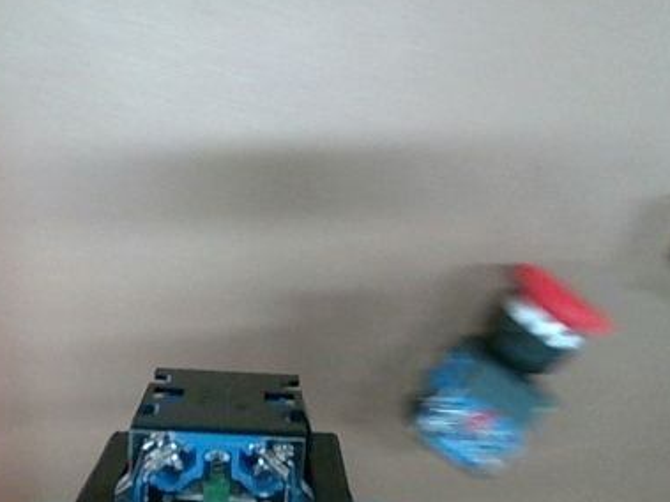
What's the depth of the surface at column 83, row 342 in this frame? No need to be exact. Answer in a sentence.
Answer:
The surface at column 83, row 342 sits 28 centimeters from the camera.
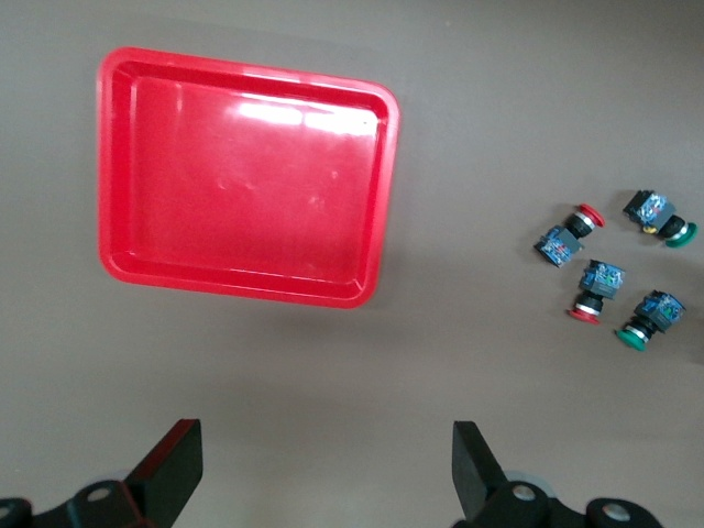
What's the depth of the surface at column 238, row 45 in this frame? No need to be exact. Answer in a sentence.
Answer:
The surface at column 238, row 45 sits 48 centimeters from the camera.
